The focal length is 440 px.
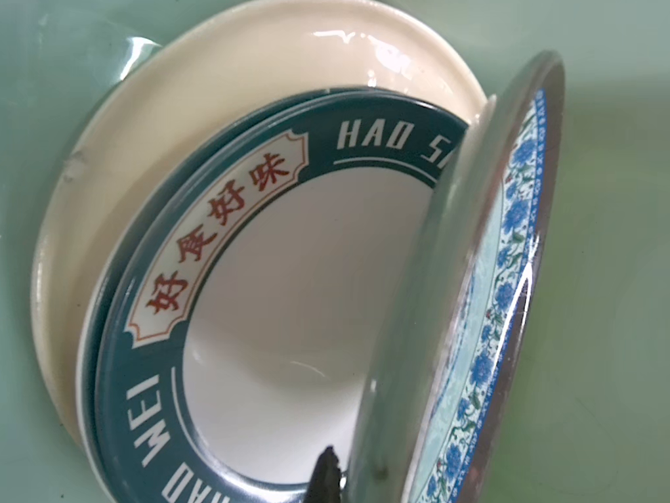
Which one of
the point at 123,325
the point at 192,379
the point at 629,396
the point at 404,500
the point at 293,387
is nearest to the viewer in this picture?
the point at 404,500

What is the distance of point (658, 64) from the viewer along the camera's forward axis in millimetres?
149

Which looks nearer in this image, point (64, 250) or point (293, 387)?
point (64, 250)

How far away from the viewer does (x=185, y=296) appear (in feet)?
0.45

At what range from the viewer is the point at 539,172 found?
0.451ft

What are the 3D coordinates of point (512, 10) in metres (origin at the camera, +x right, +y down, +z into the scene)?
(0.060, -0.077, 0.141)

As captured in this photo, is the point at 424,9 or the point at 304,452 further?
the point at 304,452

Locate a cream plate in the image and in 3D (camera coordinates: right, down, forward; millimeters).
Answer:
(209, 65), at (-39, -55, 136)

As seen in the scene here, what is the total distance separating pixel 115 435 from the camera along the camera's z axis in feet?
0.44

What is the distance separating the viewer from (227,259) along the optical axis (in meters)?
0.14

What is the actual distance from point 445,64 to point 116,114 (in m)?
0.12

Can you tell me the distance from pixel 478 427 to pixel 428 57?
0.440 ft

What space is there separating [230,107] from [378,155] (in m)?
0.05

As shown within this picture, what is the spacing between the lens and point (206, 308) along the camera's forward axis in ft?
0.47

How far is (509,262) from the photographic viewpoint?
0.493 feet

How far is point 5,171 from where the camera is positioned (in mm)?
144

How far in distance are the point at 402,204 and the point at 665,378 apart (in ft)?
0.43

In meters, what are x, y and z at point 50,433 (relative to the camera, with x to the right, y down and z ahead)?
(-0.102, 0.061, 0.169)
